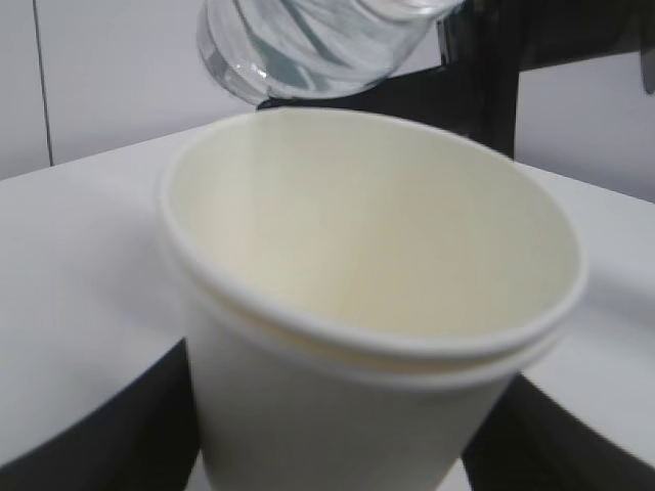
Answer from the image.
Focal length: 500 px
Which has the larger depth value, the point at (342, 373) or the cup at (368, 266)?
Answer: The cup at (368, 266).
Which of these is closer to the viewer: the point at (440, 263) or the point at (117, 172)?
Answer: The point at (440, 263).
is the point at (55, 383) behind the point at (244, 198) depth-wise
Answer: Yes.
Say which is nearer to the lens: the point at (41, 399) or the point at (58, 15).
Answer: The point at (41, 399).
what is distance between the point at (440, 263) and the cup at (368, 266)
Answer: 0.8 inches.
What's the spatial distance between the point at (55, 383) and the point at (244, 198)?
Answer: 6.2 inches.
